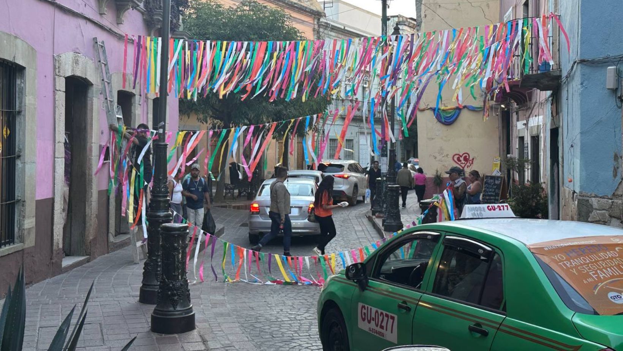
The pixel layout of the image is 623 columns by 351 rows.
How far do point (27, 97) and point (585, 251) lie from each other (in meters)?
7.44

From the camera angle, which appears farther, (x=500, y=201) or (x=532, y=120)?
(x=532, y=120)

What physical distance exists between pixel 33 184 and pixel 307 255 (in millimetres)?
5426

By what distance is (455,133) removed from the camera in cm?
2478

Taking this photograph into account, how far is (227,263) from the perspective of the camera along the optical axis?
11.3 meters

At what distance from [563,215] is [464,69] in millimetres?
3590

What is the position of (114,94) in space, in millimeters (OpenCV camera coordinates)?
(-3705, -1521, 12352)

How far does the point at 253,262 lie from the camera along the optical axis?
11641 millimetres

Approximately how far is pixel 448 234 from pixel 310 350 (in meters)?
2.42

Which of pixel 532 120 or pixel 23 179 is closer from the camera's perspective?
pixel 23 179

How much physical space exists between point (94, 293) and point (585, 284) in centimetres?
661

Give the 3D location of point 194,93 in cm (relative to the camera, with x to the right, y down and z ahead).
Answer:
(-203, -142, 1137)

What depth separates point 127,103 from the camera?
1365 cm

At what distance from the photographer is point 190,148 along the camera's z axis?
33.3 ft

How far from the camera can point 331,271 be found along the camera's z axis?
9.95 meters

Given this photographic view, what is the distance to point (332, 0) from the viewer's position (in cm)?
4372

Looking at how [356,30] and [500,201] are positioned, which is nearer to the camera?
[500,201]

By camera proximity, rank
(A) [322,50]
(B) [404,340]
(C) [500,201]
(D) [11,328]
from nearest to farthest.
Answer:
(D) [11,328] → (B) [404,340] → (A) [322,50] → (C) [500,201]

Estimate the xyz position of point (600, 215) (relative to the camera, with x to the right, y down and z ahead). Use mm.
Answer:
(4408, 606, 10000)

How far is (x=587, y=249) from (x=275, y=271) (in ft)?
23.8

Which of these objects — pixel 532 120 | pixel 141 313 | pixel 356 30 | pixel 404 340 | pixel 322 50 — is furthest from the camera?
pixel 356 30

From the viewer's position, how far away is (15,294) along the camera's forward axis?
10.7 feet

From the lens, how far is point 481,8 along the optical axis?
24750mm
